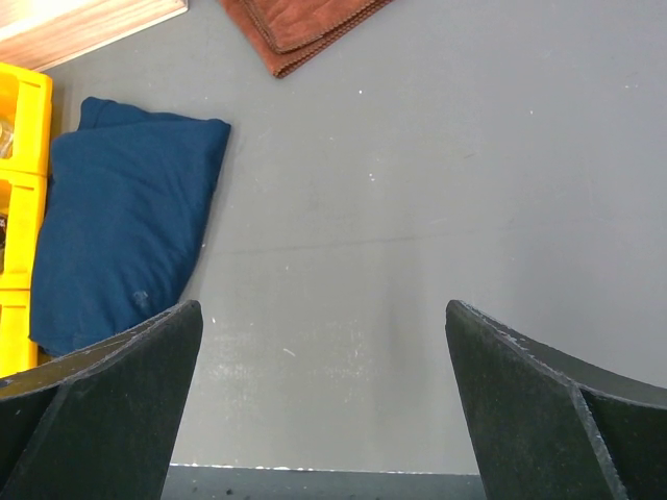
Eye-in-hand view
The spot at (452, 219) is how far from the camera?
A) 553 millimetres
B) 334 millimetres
B) 334 millimetres
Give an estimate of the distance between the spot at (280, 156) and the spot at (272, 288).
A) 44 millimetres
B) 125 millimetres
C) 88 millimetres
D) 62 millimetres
B) 125 millimetres
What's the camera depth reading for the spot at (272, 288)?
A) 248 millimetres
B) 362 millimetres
B) 362 millimetres
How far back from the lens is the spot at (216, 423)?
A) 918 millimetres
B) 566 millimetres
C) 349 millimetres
C) 349 millimetres
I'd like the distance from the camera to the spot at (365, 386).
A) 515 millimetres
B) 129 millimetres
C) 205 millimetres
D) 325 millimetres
D) 325 millimetres
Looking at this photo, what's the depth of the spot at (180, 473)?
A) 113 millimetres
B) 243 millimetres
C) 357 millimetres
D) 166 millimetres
C) 357 millimetres
